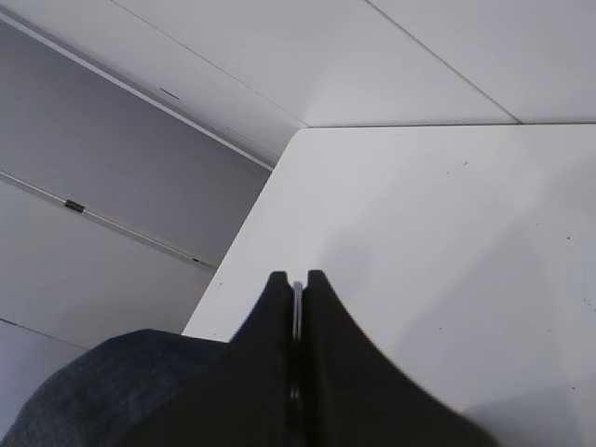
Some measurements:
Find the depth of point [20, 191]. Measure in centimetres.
Approx. 108.6 cm.

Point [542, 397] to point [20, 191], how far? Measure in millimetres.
Approx. 1170 mm.

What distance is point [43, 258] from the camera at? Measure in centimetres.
Approx. 112.4 cm.

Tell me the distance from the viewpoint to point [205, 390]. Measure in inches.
Approx. 2.7 in.

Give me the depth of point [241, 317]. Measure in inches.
Approx. 24.0 in.

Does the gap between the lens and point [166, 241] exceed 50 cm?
Yes.

